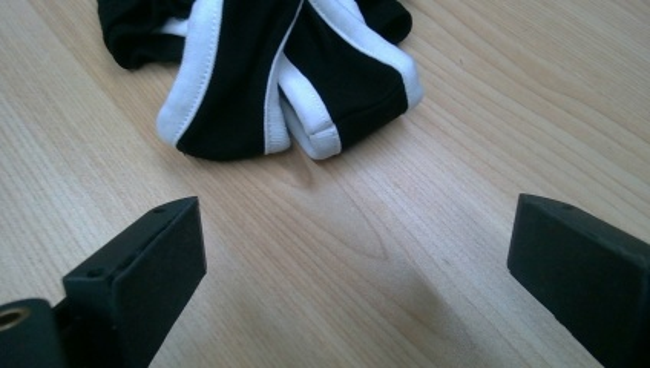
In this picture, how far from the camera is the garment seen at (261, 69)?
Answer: 12 cm
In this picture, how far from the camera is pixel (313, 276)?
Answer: 12 cm
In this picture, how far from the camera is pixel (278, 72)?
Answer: 13 cm
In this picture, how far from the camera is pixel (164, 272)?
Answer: 7 cm
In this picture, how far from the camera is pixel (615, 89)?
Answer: 17 cm
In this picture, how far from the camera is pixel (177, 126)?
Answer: 12 cm
